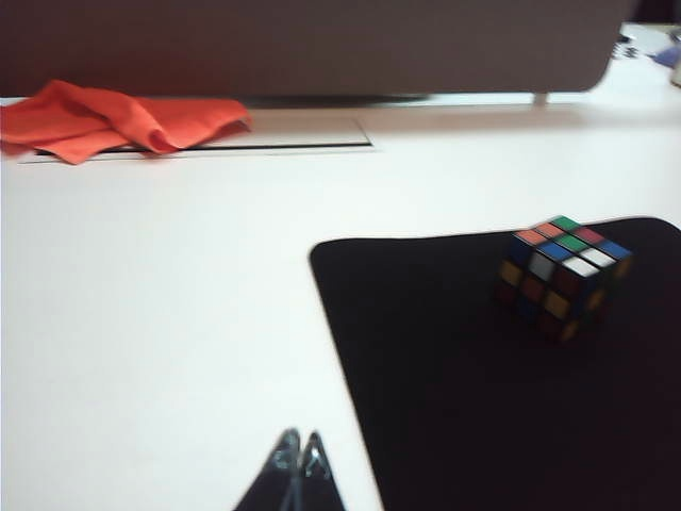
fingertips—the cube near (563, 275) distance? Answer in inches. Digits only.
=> 10.2
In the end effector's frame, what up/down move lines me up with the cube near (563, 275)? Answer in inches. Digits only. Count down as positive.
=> 3.1
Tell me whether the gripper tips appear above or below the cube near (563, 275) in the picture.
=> below
